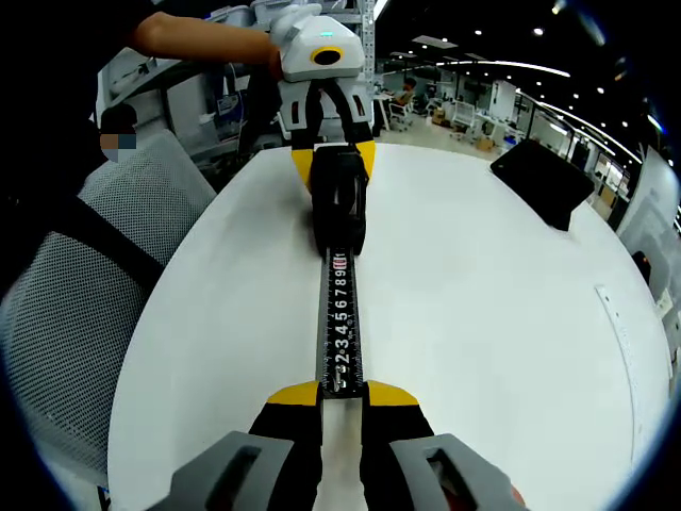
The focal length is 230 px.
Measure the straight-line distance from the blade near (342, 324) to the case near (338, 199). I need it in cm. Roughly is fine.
10 cm
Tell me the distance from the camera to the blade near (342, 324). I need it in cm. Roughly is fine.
15 cm
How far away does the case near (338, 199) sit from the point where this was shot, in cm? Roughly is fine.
18 cm
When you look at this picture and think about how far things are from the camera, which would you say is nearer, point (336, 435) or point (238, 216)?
Point (336, 435)
